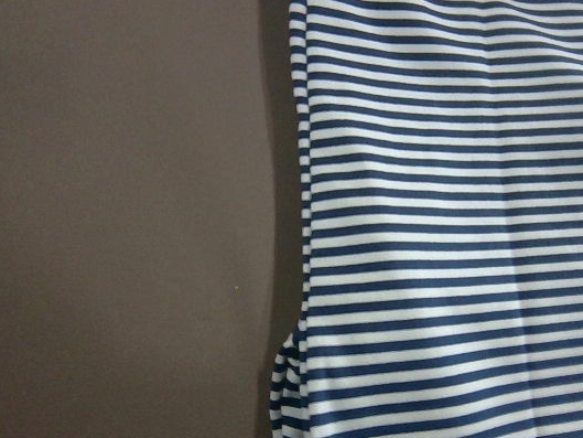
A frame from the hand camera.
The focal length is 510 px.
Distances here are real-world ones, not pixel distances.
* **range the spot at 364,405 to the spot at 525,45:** 16.7 cm
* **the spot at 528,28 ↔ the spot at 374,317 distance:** 15.0 cm
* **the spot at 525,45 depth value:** 22.4 cm
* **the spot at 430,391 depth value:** 17.5 cm
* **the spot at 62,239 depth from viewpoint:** 17.2 cm
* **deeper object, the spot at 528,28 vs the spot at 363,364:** the spot at 528,28
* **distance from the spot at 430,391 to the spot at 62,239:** 13.5 cm
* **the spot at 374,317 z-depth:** 17.6 cm
